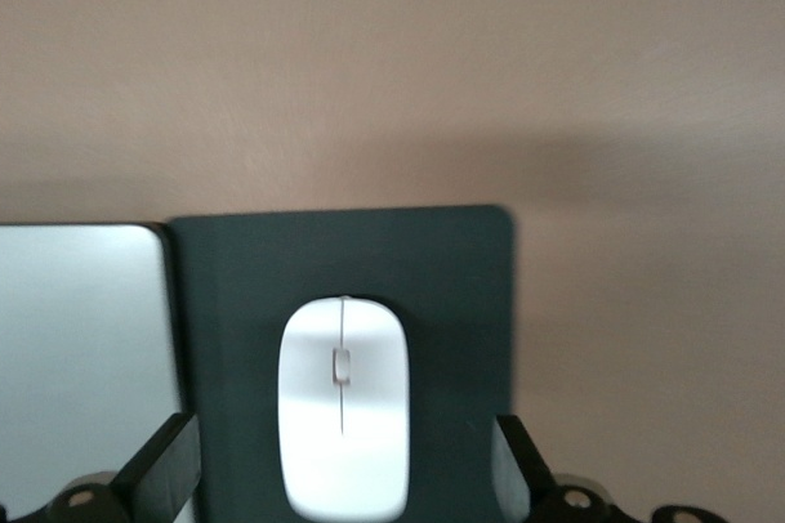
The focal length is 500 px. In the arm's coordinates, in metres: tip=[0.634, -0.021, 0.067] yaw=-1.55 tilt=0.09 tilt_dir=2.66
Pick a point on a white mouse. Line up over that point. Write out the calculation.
White mouse: at (342, 362)
Spot straight below the gripper: (357, 377)
Offset right in the image ≈ -0.007 m
Offset up in the image ≈ 0.006 m
Image right, in the arm's axes = (cos(yaw), sin(yaw)) = (cos(-1.55), sin(-1.55)) = (0.021, -1.000)
Image up, in the arm's axes = (-sin(yaw), cos(yaw)) = (1.000, 0.021)
Move = offset right × image right + offset up × image up = -0.007 × (0.021, -1.000) + 0.006 × (1.000, 0.021) = (0.006, 0.007) m
New position = tip + move = (0.634, -0.021) + (0.006, 0.007) = (0.640, -0.014) m
Length of the move = √(0.006² + 0.007²) = 0.009 m
Lined up before moving (within 0.02 m)? 0.009 < 0.02, so yes
